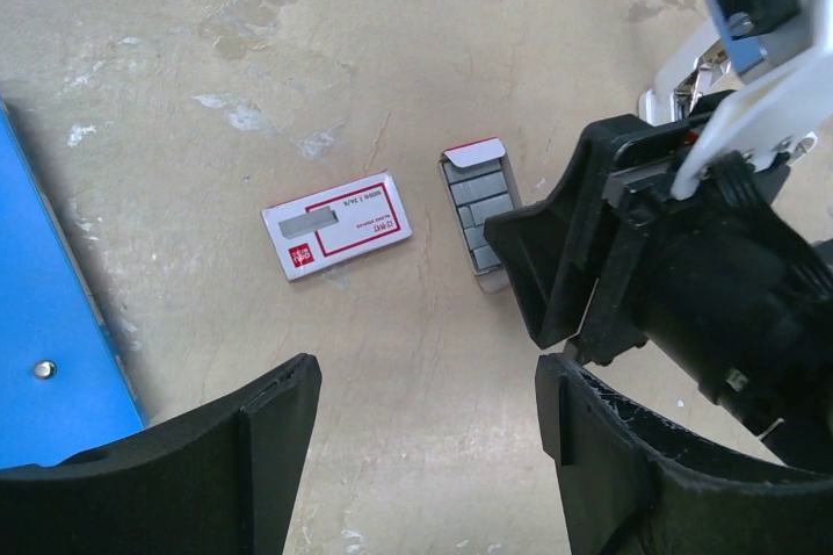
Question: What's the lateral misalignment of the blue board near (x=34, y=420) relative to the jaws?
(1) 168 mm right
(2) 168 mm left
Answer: (2) 168 mm left

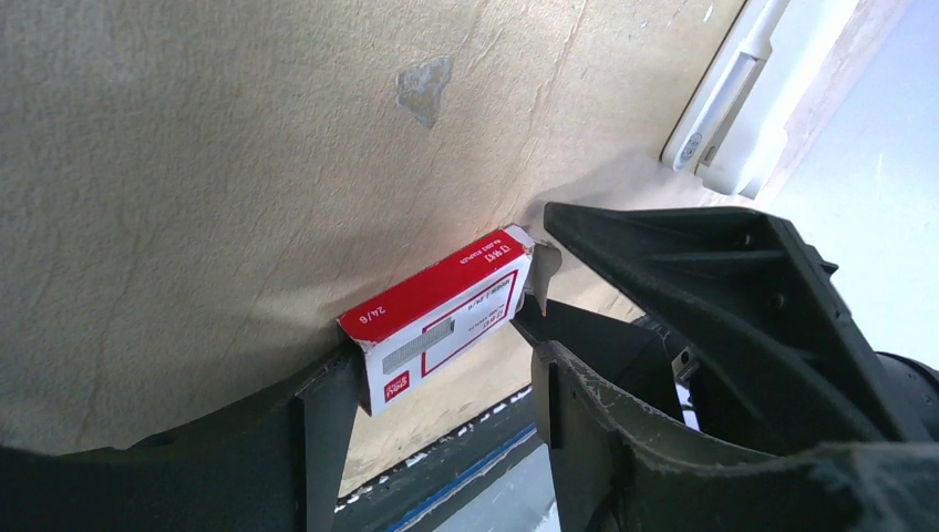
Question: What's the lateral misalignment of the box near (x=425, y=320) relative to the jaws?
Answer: 8 mm left

